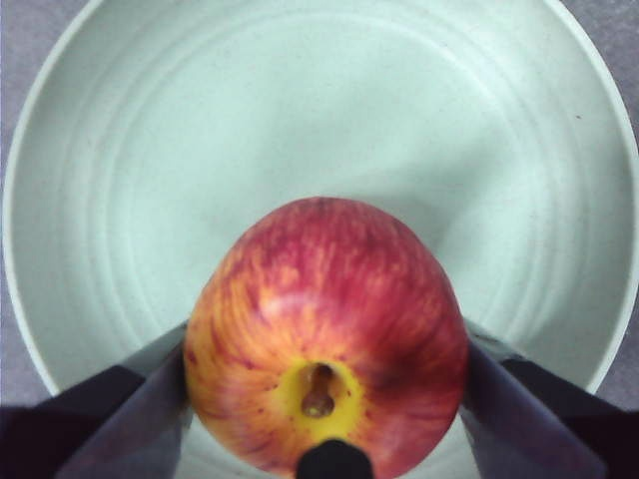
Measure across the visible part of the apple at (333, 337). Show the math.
True size ≈ 6.2 cm
Endpoints: (187, 333), (466, 341)
Apparent size = sqrt((466 - 187)^2 + (341 - 333)^2) = 279 px
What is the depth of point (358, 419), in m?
0.095
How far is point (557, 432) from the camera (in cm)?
7.9
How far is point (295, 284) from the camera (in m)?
0.088
